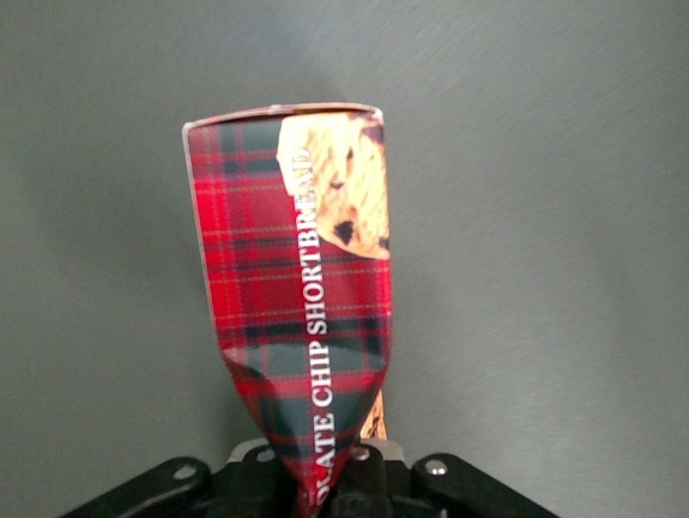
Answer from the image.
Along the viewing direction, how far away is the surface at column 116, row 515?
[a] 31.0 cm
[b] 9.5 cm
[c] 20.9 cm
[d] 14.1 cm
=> b
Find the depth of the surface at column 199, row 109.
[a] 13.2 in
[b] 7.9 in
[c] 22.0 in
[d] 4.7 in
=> b
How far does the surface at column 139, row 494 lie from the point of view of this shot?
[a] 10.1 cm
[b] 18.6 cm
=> a
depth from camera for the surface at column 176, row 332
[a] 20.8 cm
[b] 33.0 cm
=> a
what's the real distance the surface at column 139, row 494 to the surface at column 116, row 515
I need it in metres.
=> 0.007 m.
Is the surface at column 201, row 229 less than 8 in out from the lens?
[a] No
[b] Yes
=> b
